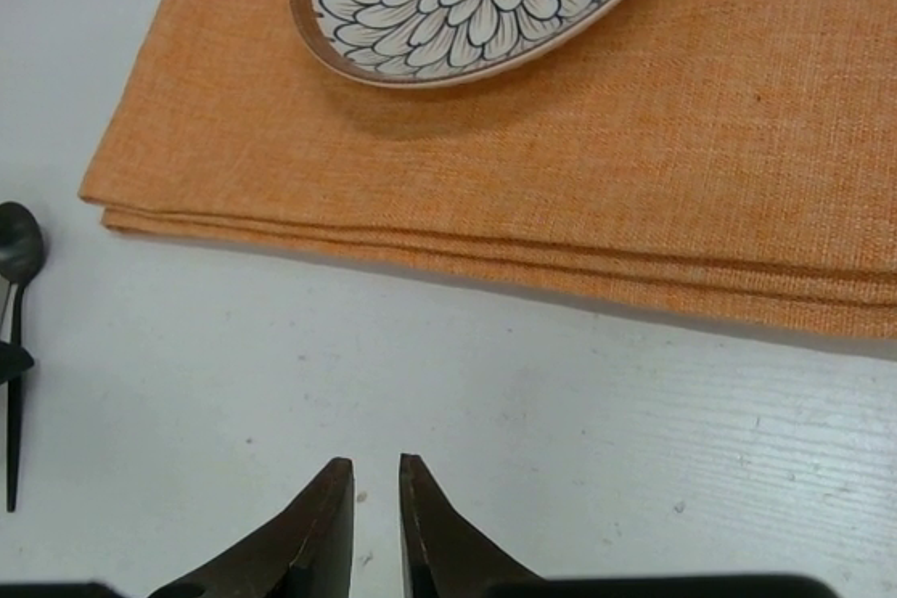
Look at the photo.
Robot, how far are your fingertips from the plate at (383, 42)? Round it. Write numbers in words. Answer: Twenty-six centimetres.
